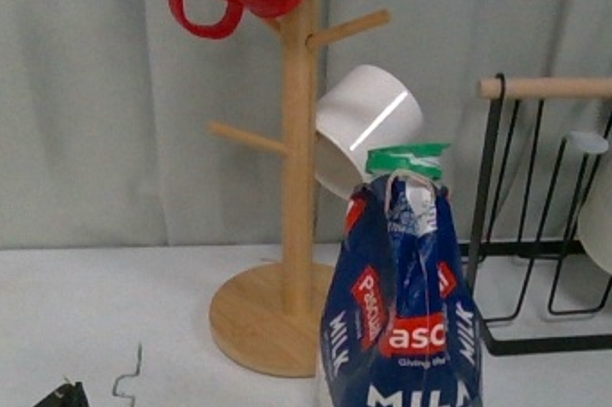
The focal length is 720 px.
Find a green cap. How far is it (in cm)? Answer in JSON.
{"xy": [419, 158], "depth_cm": 27.9}
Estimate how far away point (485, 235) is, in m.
0.600
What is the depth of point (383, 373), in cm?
27.2
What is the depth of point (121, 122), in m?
0.528
